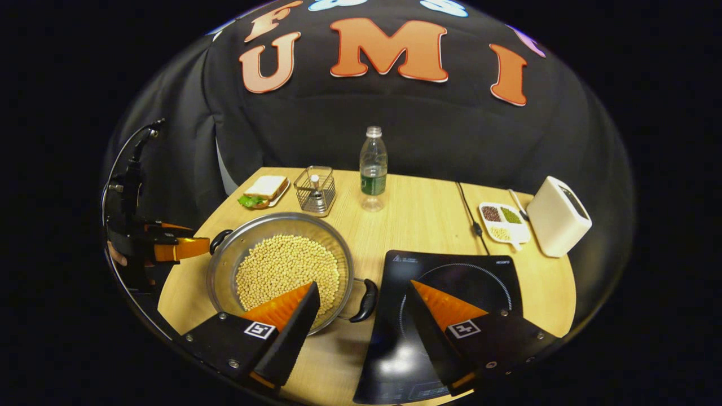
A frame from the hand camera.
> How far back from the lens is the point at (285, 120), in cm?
59.6 centimeters
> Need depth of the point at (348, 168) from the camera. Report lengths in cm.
71.9 centimeters
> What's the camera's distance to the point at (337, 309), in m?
0.216 meters
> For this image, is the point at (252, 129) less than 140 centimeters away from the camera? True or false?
True
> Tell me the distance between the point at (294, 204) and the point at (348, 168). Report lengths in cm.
30.4 centimeters
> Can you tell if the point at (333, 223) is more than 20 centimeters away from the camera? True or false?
True
